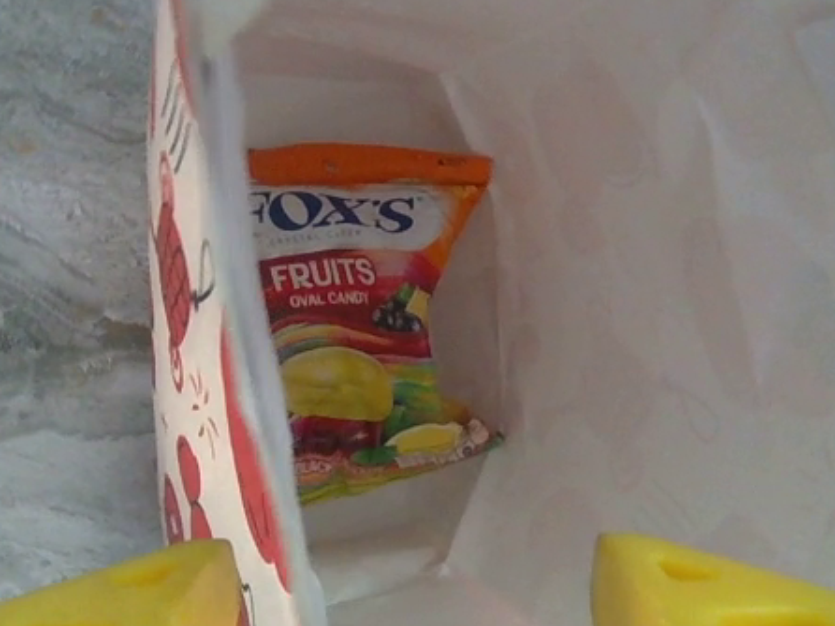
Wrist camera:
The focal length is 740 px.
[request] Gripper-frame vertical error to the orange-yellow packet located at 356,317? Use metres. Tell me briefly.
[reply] It's 0.057 m down.
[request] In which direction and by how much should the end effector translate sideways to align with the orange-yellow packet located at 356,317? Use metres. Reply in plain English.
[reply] 0.020 m left to line up with the orange-yellow packet located at 356,317.
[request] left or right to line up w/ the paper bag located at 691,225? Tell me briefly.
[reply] It's right for the paper bag located at 691,225.
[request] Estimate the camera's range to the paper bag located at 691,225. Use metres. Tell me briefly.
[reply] 0.213 m from the camera.
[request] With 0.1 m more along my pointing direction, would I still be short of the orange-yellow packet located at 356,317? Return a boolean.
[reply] true
